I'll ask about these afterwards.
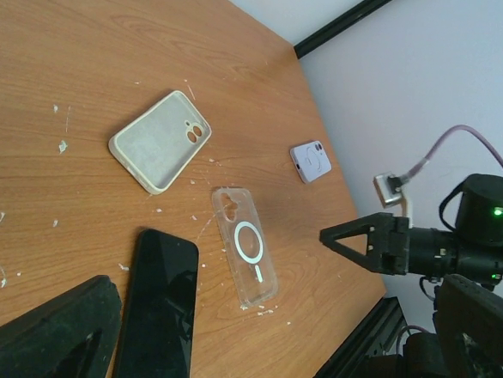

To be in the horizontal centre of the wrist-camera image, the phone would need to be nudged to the right.
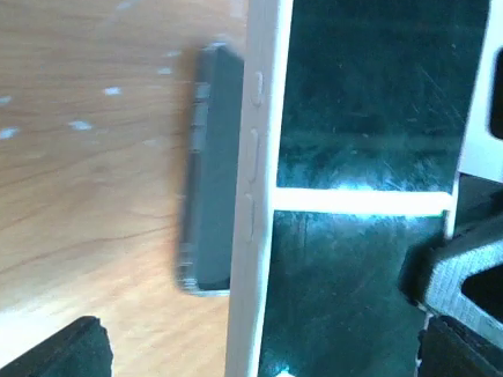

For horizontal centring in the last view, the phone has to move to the left.
